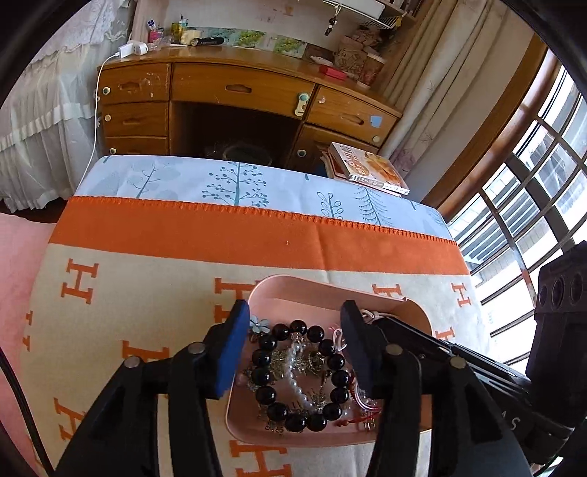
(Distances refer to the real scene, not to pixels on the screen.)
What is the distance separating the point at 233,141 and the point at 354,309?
1112mm

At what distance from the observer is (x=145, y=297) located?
0.171m

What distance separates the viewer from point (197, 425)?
0.043 m

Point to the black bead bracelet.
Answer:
(299, 374)

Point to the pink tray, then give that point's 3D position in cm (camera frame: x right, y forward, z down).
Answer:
(330, 290), at (3.2, 18.6, 3.5)

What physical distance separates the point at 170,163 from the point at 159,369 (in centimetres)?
29.4

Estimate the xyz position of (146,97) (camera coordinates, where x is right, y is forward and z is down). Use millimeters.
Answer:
(-524, 546, -544)

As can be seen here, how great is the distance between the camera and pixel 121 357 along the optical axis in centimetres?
13.3

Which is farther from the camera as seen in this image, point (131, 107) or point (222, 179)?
point (131, 107)

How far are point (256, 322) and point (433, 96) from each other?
923 millimetres

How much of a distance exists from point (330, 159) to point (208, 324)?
633 millimetres

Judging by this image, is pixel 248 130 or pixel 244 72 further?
pixel 248 130

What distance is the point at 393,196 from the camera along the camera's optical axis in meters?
0.386

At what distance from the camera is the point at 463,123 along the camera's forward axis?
537mm

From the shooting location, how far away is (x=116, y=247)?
7.22 inches

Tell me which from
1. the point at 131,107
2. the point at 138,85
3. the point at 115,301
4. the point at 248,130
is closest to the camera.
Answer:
the point at 115,301

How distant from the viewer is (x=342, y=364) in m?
0.168

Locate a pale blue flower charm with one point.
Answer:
(259,325)

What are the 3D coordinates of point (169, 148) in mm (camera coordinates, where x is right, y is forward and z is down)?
(-500, 755, -410)

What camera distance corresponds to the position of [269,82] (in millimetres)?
589
